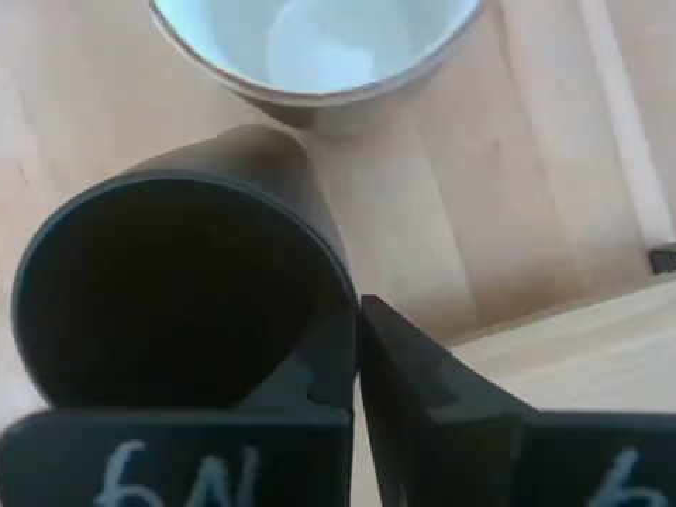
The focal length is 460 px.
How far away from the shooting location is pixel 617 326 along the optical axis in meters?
0.175

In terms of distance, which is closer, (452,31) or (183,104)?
(452,31)

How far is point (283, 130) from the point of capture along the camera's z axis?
22.0 centimetres

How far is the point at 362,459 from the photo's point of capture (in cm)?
18.1

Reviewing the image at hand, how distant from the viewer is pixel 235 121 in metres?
0.220

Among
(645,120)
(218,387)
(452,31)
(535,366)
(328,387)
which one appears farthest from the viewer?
(645,120)

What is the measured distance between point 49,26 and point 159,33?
0.059 meters

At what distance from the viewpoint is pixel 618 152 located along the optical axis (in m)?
0.212

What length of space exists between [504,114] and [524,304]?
0.088 m

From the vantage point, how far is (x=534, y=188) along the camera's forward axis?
0.705 feet

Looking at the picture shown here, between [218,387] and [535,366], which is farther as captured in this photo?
[535,366]

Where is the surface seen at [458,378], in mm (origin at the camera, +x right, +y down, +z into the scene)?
(17, 18, 68)

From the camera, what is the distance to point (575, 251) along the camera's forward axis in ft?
0.706

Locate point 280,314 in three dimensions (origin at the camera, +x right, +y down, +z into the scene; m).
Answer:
(-0.021, 0.022, 0.164)

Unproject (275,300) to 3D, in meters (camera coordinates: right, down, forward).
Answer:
(-0.023, 0.017, 0.166)

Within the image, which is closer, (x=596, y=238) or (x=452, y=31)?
(x=452, y=31)

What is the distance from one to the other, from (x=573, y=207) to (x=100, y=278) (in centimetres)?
19.8

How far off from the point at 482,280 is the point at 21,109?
247 mm

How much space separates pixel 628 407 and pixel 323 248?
149mm

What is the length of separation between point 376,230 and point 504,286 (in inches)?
2.55

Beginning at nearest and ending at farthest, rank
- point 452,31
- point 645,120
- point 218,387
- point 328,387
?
point 328,387 → point 452,31 → point 218,387 → point 645,120

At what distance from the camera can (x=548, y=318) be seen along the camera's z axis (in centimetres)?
17.6

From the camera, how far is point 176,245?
0.495 ft
